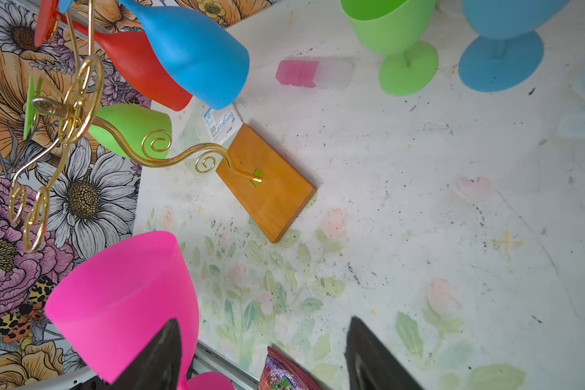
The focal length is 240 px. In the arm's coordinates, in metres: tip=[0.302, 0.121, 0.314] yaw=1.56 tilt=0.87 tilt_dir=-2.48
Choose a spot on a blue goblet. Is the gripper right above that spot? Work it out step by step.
Blue goblet: at (517, 7)
Spot straight below the gripper: (396, 263)
Gap right in the picture: about 0.119 m
Gap up in the picture: about 0.194 m
Picture right, in the arm's axes = (cos(yaw), sin(yaw)) = (cos(1.56), sin(1.56)) = (0.011, 1.000)
Picture up, in the arm's axes = (-sin(yaw), cos(yaw)) = (-1.000, 0.011)
Move = gap right * picture right + gap up * picture up = 0.119 * (0.011, 1.000) + 0.194 * (-1.000, 0.011) = (-0.193, 0.121) m
Goal = tip + move = (0.302, 0.121) + (-0.193, 0.121) = (0.109, 0.242) m
Length of the move = sqrt((-0.193)^2 + 0.121^2) = 0.228 m
Lined up (within 0.02 m)? 0.228 >= 0.02, so no
